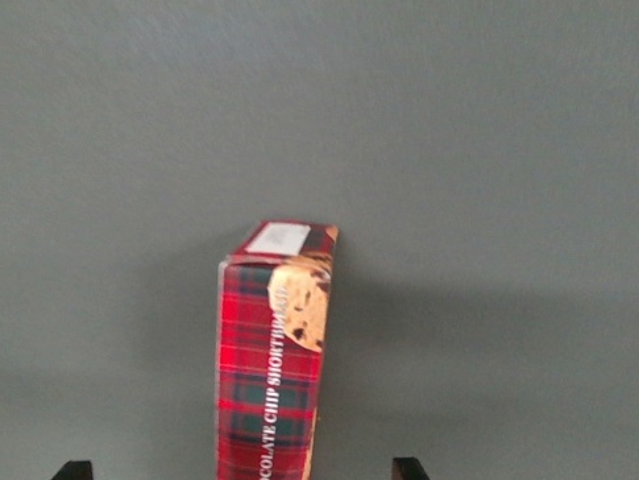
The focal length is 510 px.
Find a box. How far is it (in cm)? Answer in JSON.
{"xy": [277, 277], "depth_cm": 17.3}
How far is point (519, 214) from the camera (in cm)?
25.0
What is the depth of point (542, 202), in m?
0.248
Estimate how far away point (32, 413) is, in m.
0.302
